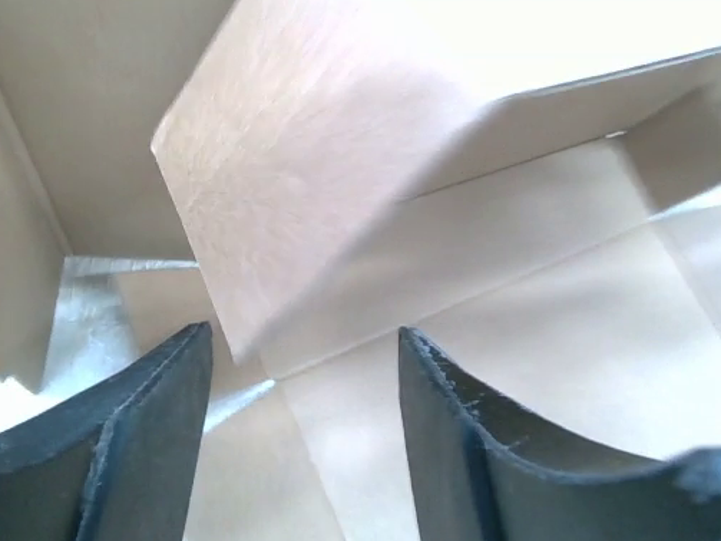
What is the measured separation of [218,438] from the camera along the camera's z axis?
0.750 feet

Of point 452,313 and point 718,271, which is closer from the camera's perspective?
point 452,313

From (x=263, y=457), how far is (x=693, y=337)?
0.25 metres

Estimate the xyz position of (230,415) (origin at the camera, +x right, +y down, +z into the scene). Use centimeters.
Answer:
(-5.5, 6.0, 23.3)

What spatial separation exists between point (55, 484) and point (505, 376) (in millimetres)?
242

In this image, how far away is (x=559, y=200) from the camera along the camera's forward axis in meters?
0.33

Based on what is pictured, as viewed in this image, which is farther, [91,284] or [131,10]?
[91,284]

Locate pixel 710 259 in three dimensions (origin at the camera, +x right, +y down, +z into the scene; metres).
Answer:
(0.215, -0.007, 0.351)

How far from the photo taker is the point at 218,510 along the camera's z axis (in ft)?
0.72

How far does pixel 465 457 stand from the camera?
79 millimetres

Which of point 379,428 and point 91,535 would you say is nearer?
point 91,535

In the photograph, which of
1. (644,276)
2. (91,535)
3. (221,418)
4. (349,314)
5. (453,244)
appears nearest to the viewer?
(91,535)

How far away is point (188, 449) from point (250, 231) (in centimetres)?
5.8

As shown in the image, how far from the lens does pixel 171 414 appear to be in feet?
0.35

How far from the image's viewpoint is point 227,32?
107 mm

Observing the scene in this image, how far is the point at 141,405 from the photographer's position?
0.09 meters

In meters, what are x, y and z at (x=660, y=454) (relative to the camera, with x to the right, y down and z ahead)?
(0.151, 0.092, 0.291)

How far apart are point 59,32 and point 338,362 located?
17.8 centimetres

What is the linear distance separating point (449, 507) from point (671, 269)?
0.30 metres

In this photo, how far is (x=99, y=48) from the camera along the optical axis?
0.12 m

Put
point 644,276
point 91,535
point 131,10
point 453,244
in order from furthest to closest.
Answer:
point 644,276, point 453,244, point 131,10, point 91,535

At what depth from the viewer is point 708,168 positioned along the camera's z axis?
0.32m

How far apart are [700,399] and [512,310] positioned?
0.383 ft
